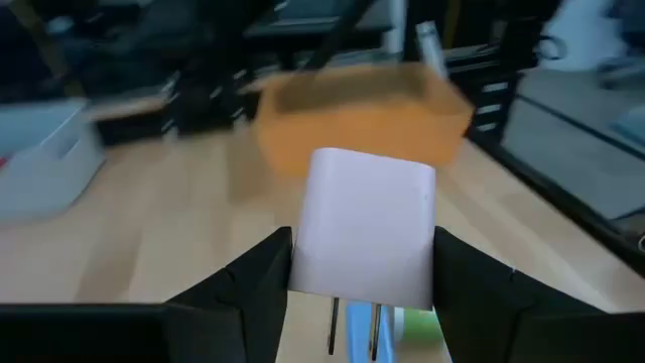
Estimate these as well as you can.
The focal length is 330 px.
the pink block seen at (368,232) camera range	9.4cm.
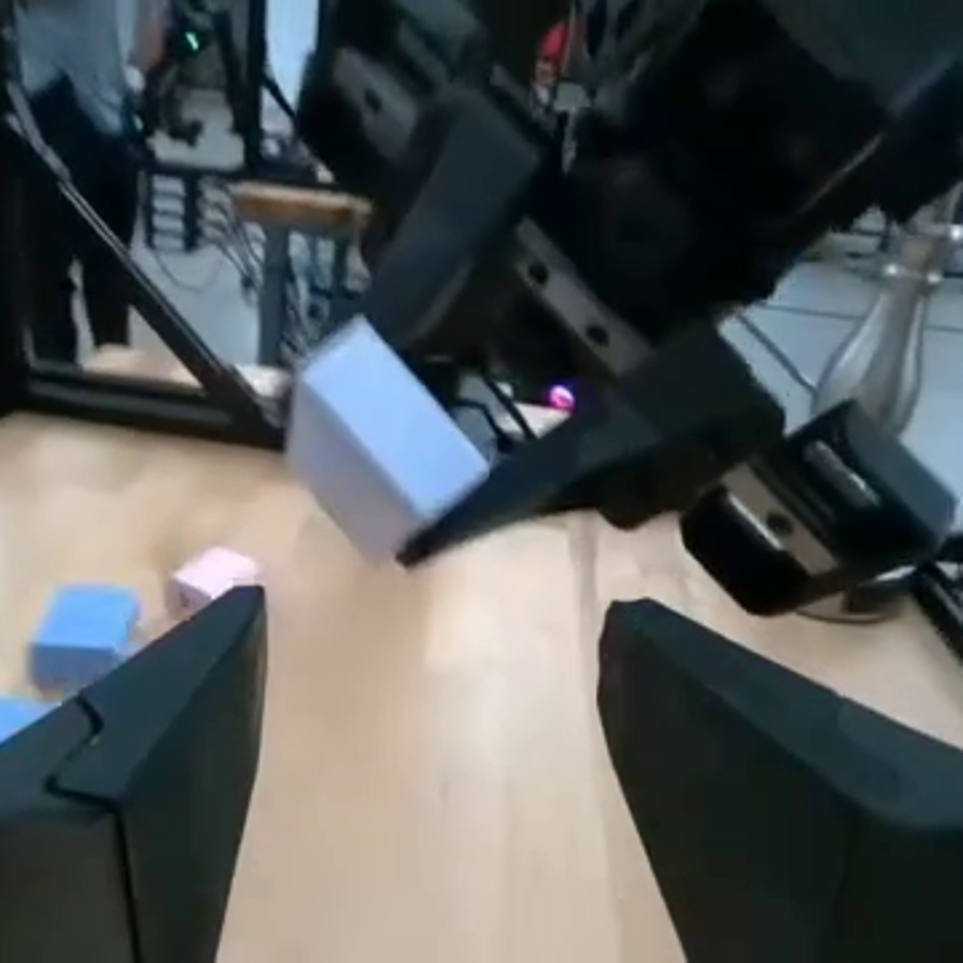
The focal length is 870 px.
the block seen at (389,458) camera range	14.8cm.
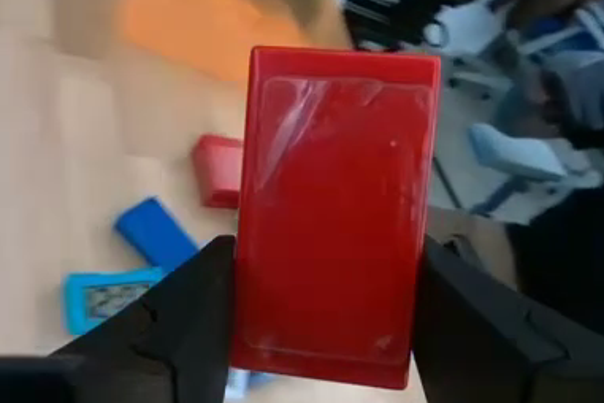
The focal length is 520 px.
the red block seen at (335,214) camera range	9.4cm.
